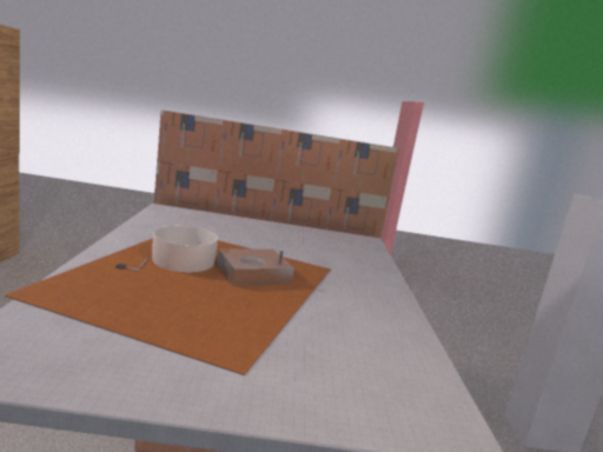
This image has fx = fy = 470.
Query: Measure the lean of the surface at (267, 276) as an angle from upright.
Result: Approx. 0°
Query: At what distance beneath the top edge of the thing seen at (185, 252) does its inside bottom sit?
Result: Approx. 49 mm
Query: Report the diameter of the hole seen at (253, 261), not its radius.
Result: Approx. 52 mm
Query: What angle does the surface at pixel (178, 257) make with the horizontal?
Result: Approx. 88°
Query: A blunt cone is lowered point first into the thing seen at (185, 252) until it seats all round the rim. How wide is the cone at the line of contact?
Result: Approx. 128 mm
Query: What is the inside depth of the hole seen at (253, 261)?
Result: Approx. 7 mm
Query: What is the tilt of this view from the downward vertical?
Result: Approx. 75°
